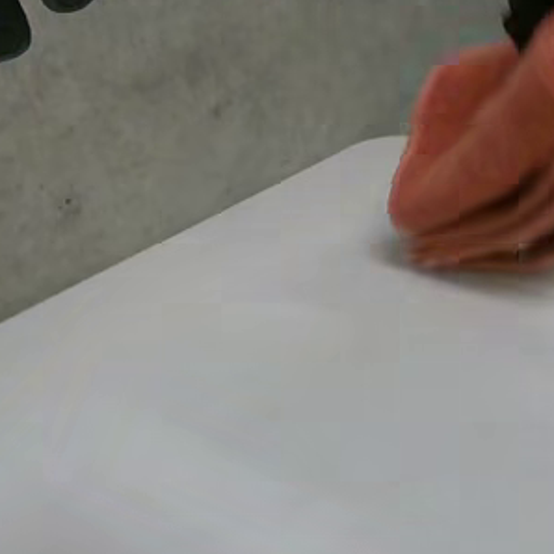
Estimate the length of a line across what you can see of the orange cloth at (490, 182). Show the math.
True span ≈ 16.5 cm
Opposite edges: (460, 55), (511, 270)
Span in pixels = √((511 − 460)² + (270 − 55)²) = 221 px
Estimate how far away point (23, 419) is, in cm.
46.6
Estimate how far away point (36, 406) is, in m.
0.48
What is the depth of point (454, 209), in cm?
51.0
